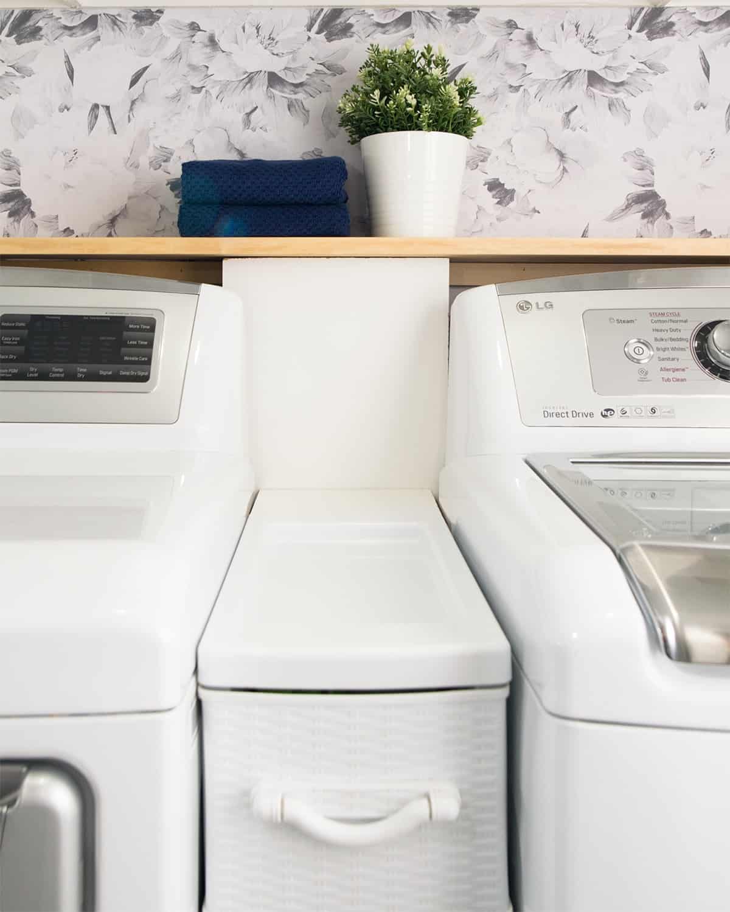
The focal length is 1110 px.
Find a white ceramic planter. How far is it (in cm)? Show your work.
Position in the image: (413, 182)
Edge pixels: (409, 236), (417, 131)
Span in pixels = √((417 - 409)² + (236 - 131)²) = 105 px
True span ≈ 14.6 cm
Distance = focal length × true span / span in pixels = 1110 × 14.6 / 105 = 154.3 cm
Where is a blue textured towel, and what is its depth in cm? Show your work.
Position in the image: (263, 221)
Edge pixels: (177, 221), (349, 221)
Span in pixels = 349 - 177 = 172 px
True span ≈ 23.7 cm
Distance = focal length × true span / span in pixels = 1110 × 23.7 / 172 = 152.9 cm
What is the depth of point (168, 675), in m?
1.003
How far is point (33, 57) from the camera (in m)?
1.689
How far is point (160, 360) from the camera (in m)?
1.411
